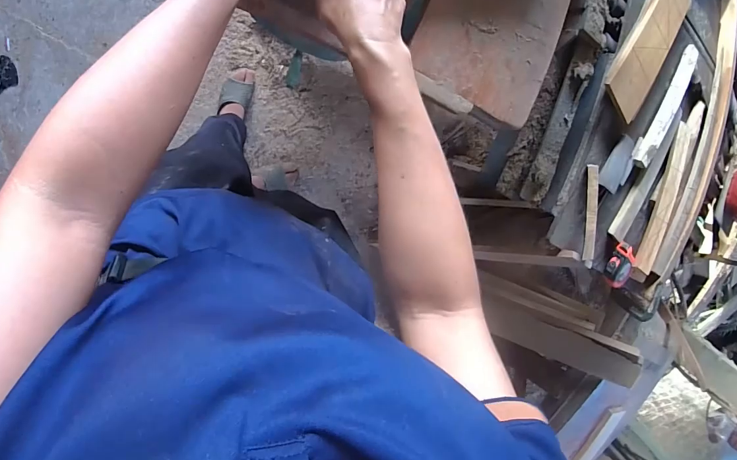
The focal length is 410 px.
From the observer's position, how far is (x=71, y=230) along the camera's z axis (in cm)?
15.4

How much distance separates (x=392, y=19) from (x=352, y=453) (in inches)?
11.18

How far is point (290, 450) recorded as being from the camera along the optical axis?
139mm

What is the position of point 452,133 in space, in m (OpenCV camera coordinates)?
(0.282, -0.306, 1.281)

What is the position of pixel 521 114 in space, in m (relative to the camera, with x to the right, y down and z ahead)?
(0.186, -0.129, 0.443)

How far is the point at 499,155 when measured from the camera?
0.651 metres

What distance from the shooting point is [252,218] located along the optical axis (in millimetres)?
361

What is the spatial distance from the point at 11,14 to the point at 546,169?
1553mm

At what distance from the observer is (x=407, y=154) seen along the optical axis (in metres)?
0.286

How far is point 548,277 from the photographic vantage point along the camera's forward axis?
162.9 cm

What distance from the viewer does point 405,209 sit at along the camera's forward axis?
0.293 m

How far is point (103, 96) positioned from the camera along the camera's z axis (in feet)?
0.533

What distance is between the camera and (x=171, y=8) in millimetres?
196

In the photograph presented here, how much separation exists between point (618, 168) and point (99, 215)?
0.673 metres

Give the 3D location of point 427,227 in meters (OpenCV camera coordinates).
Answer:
(0.042, -0.001, 0.291)

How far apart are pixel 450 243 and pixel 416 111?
98 millimetres

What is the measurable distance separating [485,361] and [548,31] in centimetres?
38.5
